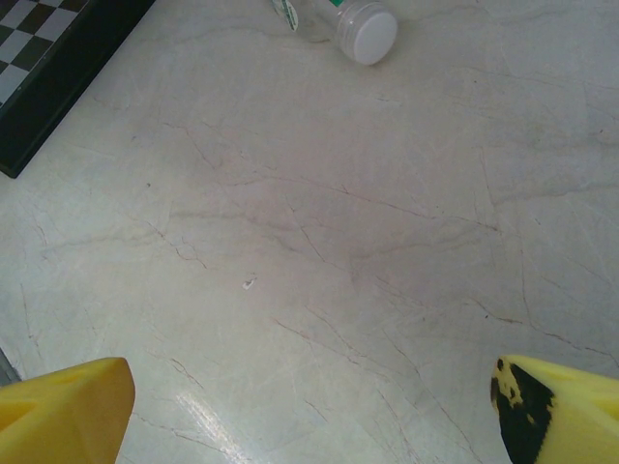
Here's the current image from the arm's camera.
How much left-right adjustment before the fingers are lined up with the white-cap bottle? Answer: 3.6 cm right
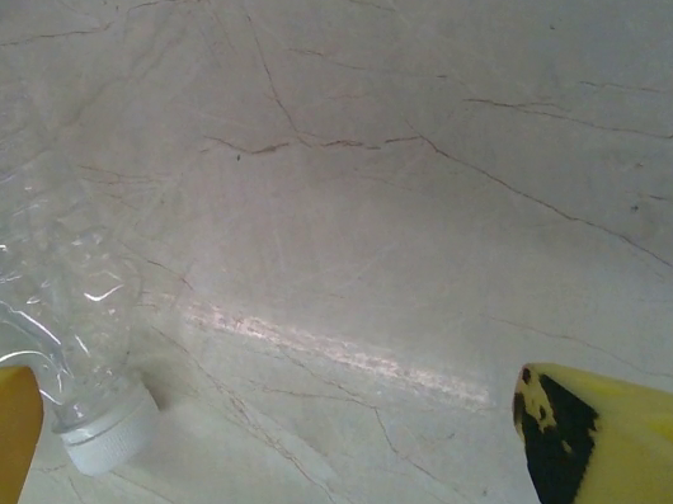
How much left-right adjustment before the fingers are lined up with the white cap at pixel (103, 443)? Answer: 5.5 cm left
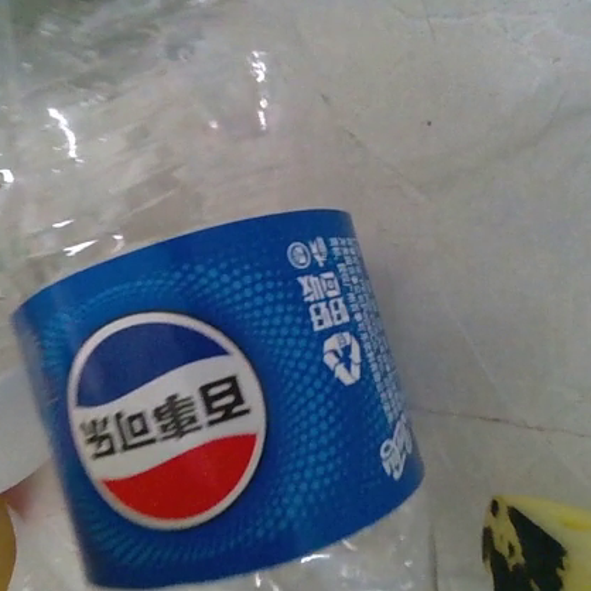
How much left-right adjustment before the fingers are lined up with the Pepsi bottle? Answer: 1.0 cm left
